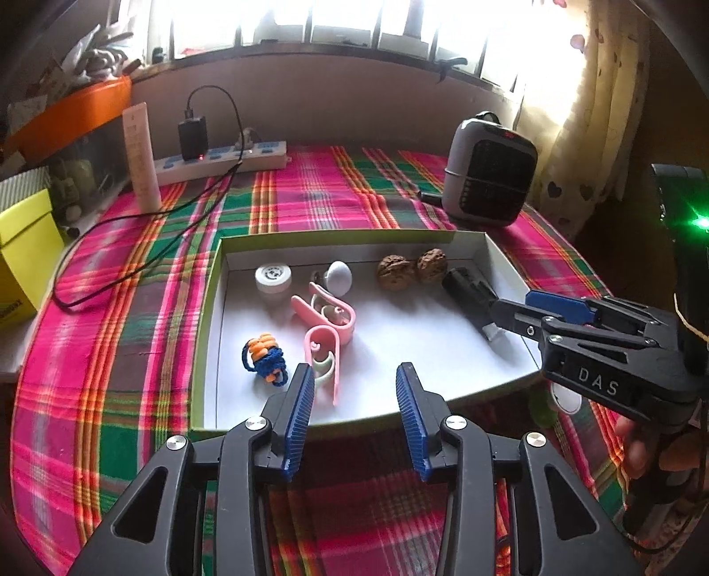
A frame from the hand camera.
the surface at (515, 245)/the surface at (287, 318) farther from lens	The surface at (515, 245).
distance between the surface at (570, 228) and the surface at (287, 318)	37 inches.
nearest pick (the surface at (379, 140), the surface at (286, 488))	The surface at (286, 488).
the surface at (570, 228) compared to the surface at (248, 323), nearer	The surface at (248, 323).
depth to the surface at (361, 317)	8 inches.
